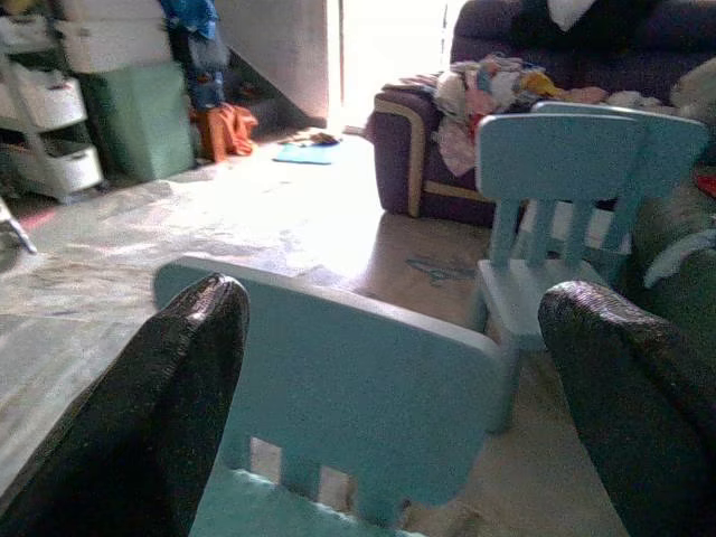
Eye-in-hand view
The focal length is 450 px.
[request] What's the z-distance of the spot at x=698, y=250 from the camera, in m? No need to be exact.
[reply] 0.97m
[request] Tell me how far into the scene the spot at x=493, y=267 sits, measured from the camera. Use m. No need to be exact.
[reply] 1.16m
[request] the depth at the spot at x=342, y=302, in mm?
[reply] 413mm
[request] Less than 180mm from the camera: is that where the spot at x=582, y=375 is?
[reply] yes
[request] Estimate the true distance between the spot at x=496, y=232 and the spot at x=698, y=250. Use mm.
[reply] 417mm
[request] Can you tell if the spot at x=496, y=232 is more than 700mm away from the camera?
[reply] yes
